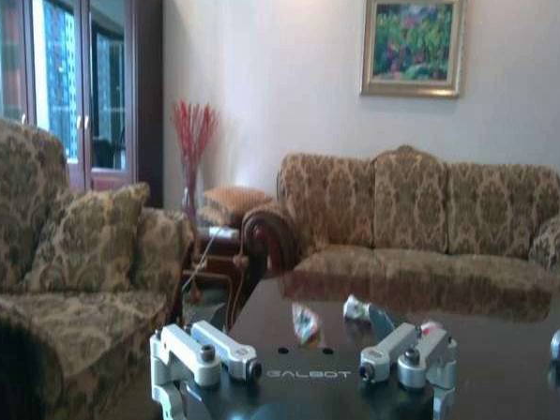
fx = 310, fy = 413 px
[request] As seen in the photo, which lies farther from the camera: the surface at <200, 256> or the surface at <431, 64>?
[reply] the surface at <431, 64>
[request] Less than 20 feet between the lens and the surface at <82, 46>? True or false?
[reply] true
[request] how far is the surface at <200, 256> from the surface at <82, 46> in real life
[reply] 5.7 feet
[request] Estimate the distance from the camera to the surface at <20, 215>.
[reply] 4.2 feet
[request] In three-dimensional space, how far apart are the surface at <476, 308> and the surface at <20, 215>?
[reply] 5.9 feet
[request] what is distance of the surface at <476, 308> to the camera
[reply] 3.5 feet
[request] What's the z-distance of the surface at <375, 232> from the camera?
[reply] 7.5 feet
